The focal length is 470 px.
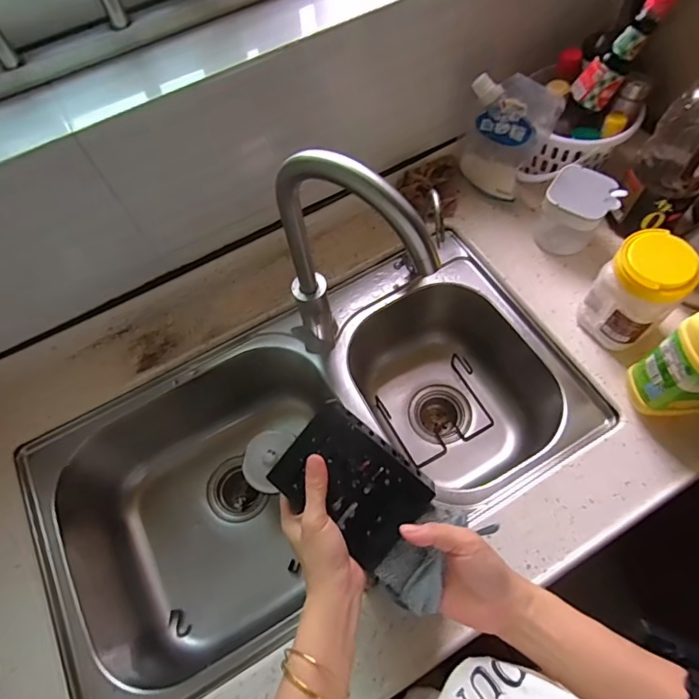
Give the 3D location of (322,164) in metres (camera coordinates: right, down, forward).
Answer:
(-0.022, -0.151, 0.386)

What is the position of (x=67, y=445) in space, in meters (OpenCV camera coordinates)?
(-0.400, 0.137, 0.667)

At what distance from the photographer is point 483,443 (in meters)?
0.79

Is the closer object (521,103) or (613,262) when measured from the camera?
(613,262)

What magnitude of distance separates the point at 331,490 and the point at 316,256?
0.45m

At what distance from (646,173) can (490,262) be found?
230mm

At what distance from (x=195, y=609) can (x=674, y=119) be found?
94.8cm

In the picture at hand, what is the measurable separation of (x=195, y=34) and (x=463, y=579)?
0.65 m

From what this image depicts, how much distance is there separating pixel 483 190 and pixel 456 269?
0.459 feet

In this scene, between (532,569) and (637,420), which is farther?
(637,420)

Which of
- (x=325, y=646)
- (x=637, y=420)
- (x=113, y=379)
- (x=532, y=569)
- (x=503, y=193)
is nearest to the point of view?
(x=325, y=646)

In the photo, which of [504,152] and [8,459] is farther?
[504,152]

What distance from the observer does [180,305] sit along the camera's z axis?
0.73 meters

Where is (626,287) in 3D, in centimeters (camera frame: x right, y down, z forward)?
(32.5, -7.3, 55.3)

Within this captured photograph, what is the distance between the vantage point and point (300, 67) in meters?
0.97

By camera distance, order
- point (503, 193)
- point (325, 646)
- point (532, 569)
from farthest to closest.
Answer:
1. point (503, 193)
2. point (532, 569)
3. point (325, 646)

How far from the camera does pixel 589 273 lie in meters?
0.68

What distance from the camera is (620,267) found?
55.3cm

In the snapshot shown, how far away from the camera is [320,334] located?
627 millimetres

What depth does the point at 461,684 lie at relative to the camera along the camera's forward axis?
1.269 feet

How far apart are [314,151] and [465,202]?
0.45 meters

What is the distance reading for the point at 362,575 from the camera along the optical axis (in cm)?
40.8

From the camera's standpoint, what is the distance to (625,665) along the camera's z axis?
346mm
